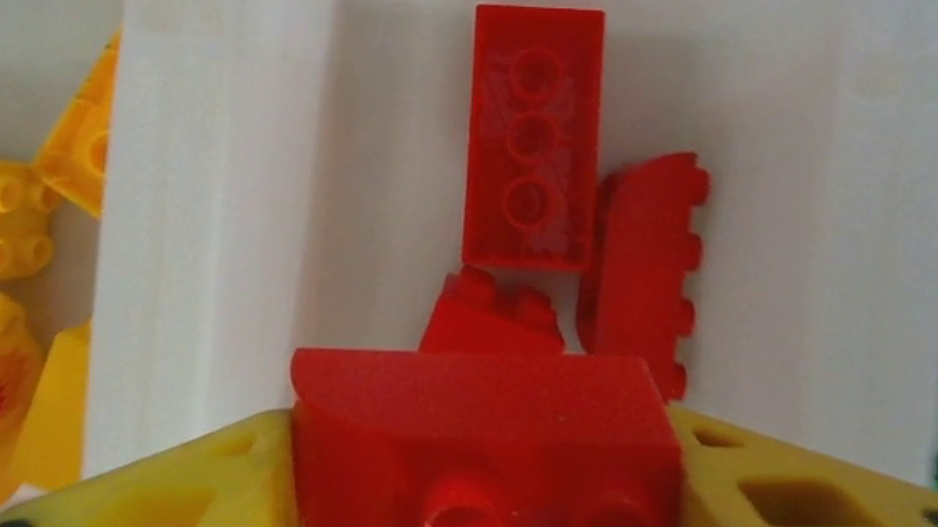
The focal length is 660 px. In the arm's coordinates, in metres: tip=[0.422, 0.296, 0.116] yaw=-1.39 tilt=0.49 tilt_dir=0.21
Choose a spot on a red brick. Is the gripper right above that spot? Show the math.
Red brick: at (479, 408)
Spot straight below the gripper: (472, 448)
Gap right in the image ≈ 0.002 m
Gap up in the image ≈ 0.011 m
Image right, in the arm's axes = (cos(yaw), sin(yaw)) = (cos(-1.39), sin(-1.39)) = (0.180, -0.984)
Image up, in the arm's axes = (-sin(yaw), cos(yaw)) = (0.984, 0.180)
Move = gap right · image right + gap up · image up = 0.002 · (0.180, -0.984) + 0.011 · (0.984, 0.180) = (0.011, 0.000) m
Goal = tip + move = (0.422, 0.296) + (0.011, 0.000) = (0.433, 0.296) m
Length of the move = √(0.011² + 0.000²) = 0.011 m
Lined up (within 0.02 m)? 0.011 < 0.02, so yes
